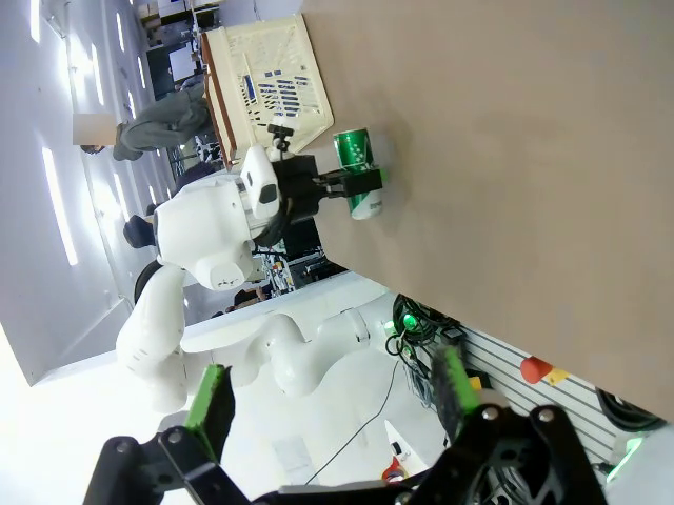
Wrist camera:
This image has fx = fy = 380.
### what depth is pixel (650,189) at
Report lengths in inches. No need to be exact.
7in

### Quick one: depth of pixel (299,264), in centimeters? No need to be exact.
329cm

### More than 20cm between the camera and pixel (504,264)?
yes

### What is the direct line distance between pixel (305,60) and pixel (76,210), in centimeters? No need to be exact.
347cm

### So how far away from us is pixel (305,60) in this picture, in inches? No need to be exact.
26in

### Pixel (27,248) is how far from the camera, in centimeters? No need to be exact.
203cm

